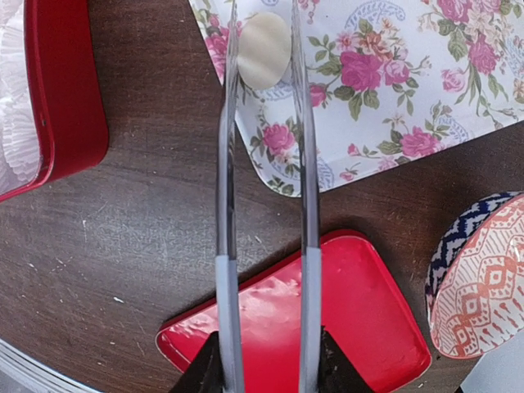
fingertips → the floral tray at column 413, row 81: 15.3cm
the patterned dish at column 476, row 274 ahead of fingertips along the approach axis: 6.2cm
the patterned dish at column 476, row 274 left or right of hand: right
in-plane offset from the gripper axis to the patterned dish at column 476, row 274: 15.6cm to the right / 3.3cm down
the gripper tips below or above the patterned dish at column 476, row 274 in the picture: below
